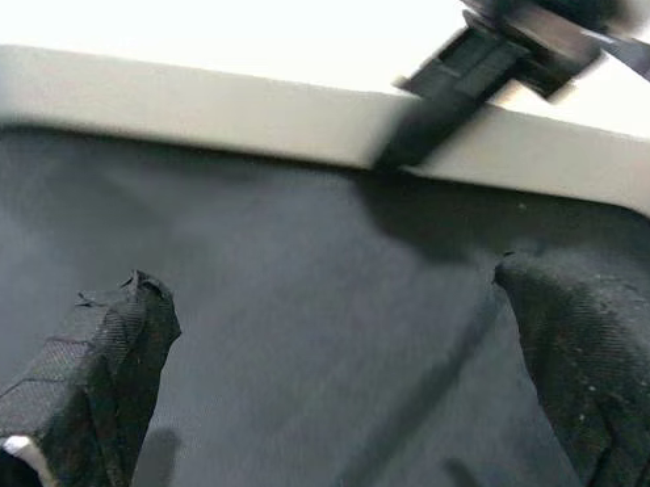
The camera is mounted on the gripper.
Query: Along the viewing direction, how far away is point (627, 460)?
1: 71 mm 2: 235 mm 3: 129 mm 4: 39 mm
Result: 1
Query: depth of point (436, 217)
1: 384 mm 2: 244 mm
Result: 2
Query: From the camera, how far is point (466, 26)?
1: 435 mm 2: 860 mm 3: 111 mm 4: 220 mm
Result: 4
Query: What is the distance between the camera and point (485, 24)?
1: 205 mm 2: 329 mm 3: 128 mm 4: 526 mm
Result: 1
